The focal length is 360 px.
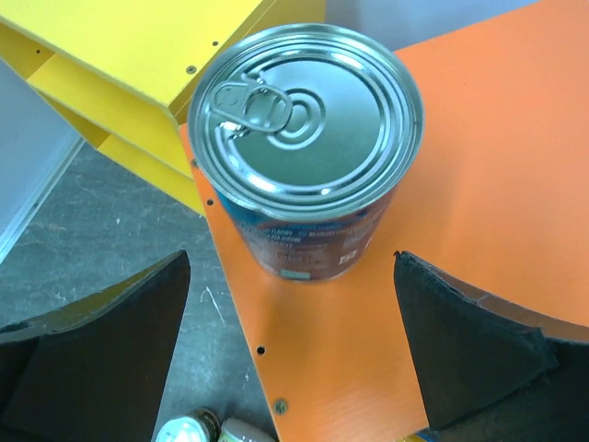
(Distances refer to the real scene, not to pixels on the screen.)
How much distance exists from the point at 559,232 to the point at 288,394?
0.194 m

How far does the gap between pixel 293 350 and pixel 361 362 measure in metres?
0.039

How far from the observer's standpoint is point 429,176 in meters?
0.242

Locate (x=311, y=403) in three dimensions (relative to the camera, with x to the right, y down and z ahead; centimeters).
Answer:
(0.9, 9.9, 19.6)

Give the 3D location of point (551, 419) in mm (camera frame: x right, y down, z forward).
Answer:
(45, 34, 62)

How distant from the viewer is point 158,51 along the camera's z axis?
28.9cm

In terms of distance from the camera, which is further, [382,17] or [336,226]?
[382,17]

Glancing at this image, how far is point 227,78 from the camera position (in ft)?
0.460

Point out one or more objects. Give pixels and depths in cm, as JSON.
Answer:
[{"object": "blue-labelled can", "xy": [308, 147], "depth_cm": 13.1}, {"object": "orange counter", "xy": [479, 174], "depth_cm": 24.1}]

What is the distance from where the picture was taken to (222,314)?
1.816ft

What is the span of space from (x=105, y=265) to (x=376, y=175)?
0.581 meters

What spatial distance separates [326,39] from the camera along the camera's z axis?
0.469ft

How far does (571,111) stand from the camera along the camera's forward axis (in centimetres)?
25.5

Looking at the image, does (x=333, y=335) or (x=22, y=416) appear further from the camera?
(x=333, y=335)

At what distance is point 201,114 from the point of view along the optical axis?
0.444 ft

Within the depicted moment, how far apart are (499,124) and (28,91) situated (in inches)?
28.60

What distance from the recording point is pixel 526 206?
0.759 feet

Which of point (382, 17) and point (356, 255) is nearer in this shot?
point (356, 255)
